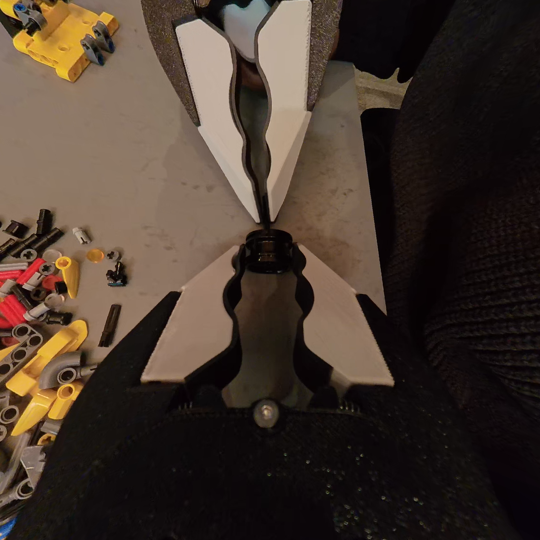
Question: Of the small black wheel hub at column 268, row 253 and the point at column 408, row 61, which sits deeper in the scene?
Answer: point at column 408, row 61

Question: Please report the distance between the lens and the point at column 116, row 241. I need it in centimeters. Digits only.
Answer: 14

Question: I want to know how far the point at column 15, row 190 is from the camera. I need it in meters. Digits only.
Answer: 0.14

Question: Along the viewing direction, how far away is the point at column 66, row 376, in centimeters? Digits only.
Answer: 12

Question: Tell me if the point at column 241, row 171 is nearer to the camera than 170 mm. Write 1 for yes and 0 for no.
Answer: 1

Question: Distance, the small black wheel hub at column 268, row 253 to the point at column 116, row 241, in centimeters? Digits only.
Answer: 10

